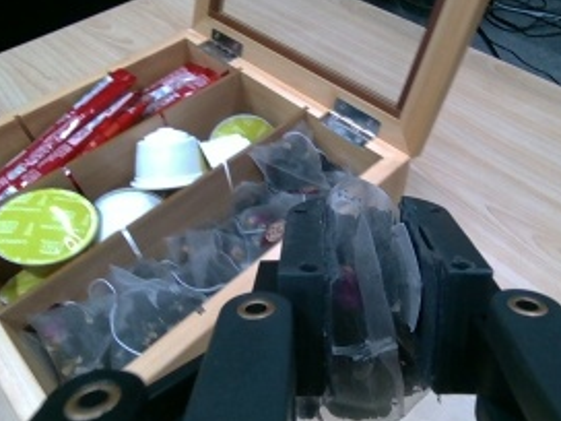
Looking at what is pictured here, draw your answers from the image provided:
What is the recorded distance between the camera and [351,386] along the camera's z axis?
83 mm

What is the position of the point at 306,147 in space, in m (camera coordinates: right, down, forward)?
(0.017, -0.040, 0.281)

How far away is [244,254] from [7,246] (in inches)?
4.86

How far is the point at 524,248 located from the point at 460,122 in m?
0.14

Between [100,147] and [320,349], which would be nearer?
[320,349]

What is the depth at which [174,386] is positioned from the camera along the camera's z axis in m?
0.07

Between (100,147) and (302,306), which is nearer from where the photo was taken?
(302,306)

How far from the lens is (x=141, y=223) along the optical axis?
25.3 cm

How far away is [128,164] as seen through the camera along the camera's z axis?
31.0 centimetres

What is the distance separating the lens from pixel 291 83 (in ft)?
1.03

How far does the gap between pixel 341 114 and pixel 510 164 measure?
0.16 m

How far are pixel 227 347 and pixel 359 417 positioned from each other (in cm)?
3.8

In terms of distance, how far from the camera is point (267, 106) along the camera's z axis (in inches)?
13.02

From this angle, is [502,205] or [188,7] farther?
[188,7]

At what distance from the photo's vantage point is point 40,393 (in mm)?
195

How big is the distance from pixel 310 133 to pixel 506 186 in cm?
16.7

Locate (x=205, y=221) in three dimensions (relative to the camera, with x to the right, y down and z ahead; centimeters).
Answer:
(-4.6, 0.7, 28.4)

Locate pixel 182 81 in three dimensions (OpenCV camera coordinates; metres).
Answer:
(-0.076, -0.102, 0.359)

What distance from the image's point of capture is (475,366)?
0.08 m

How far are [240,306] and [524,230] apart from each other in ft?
0.99

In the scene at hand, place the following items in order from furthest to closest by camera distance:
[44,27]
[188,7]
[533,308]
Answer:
1. [44,27]
2. [188,7]
3. [533,308]

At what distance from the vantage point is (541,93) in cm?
40.5

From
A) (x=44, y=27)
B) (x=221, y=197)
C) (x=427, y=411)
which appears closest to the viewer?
(x=427, y=411)
